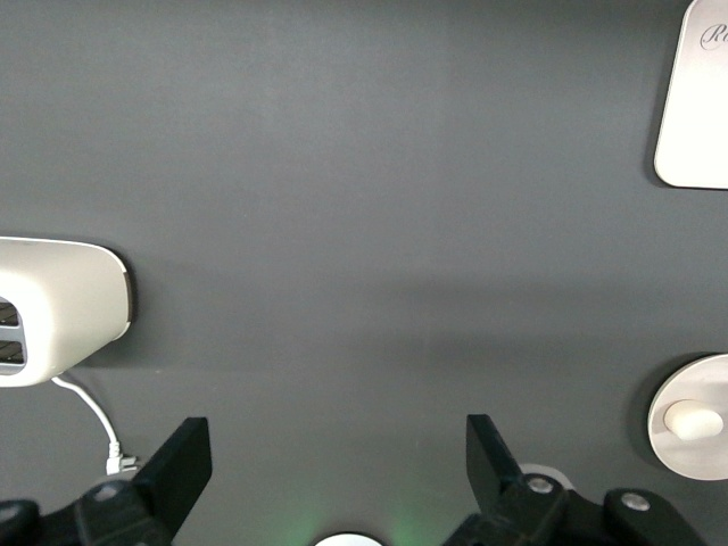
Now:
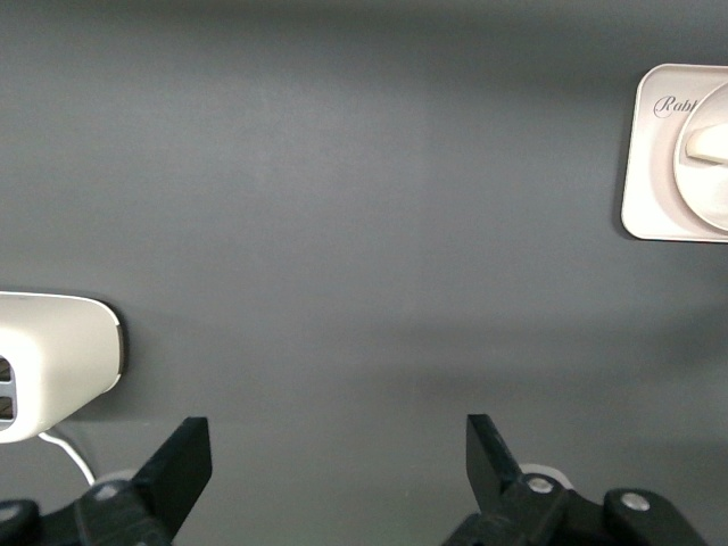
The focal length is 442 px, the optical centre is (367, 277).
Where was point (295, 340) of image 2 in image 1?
[305, 290]
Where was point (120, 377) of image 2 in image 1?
[129, 324]
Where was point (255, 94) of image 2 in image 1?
[261, 24]
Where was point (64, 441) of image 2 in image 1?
[77, 387]
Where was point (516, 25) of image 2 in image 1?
out of view
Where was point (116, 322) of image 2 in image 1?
[123, 269]
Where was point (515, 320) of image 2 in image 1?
[534, 271]
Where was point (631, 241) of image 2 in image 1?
[664, 189]
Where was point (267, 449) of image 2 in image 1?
[279, 398]
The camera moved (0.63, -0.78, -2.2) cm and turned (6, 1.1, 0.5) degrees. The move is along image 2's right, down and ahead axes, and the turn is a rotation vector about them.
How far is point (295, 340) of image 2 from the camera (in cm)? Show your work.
Same point in image 1: (305, 290)
Lens distortion: small
Corrected for the turn = (305, 290) rotated by (-6, -1.1, -0.5) degrees = (296, 337)
Shift in y = 337 - 340 = -3 px, too small to triangulate
Depth: about 61.3 cm
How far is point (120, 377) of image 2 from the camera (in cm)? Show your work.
Same point in image 1: (129, 324)
Lens distortion: small
Corrected for the turn = (129, 324) rotated by (-6, -1.1, -0.5) degrees = (114, 374)
Shift in x = 114 - 120 = -6 px, too small to triangulate
Depth: about 61.8 cm
